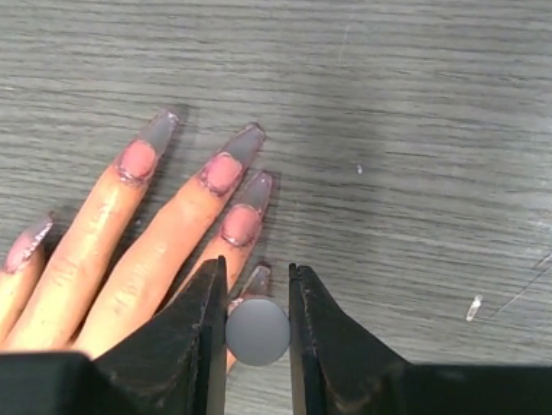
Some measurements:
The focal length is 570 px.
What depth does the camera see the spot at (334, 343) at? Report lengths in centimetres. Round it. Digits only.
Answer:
9
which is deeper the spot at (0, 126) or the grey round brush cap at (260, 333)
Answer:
spot at (0, 126)
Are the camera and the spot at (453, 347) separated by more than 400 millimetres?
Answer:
No
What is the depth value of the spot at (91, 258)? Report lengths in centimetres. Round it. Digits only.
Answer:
17
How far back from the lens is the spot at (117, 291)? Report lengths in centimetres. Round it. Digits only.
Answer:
17
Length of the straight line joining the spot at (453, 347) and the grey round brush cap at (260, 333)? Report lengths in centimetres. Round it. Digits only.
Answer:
9
